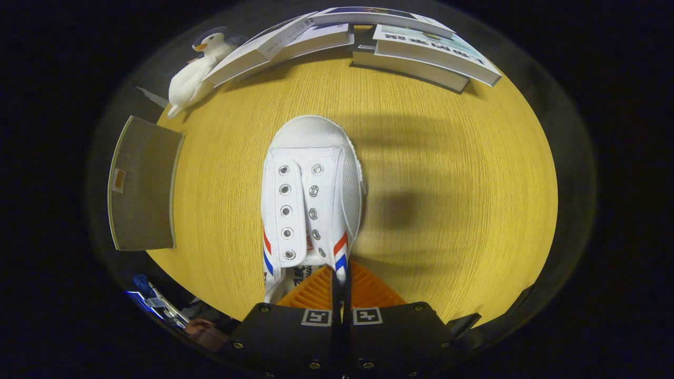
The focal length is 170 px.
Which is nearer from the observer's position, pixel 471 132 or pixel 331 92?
pixel 471 132

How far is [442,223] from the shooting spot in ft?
0.509

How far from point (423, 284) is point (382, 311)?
121 mm

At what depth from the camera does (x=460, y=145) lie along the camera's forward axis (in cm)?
15.7

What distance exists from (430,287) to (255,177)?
253 millimetres

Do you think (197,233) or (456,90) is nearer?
(456,90)

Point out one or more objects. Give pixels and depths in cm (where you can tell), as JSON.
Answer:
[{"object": "flat grey panel", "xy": [141, 184]}, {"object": "white shoe", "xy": [310, 195], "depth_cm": 12.8}, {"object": "stacked books", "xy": [368, 42]}, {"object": "plush penguin", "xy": [196, 73]}]

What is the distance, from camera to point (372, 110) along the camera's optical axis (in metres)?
0.175

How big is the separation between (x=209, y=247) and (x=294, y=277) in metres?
0.173

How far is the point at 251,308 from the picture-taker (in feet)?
0.596

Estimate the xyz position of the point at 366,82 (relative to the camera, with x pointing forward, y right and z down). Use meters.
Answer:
(0.180, 0.032, -0.172)

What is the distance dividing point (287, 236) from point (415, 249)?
0.407ft

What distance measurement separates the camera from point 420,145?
0.540 ft

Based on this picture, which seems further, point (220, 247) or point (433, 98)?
point (220, 247)

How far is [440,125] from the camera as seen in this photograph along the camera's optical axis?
162 mm

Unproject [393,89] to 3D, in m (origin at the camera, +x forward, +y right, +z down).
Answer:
(0.174, 0.066, -0.156)

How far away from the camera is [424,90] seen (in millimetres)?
167

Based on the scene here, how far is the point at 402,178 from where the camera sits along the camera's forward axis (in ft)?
0.542
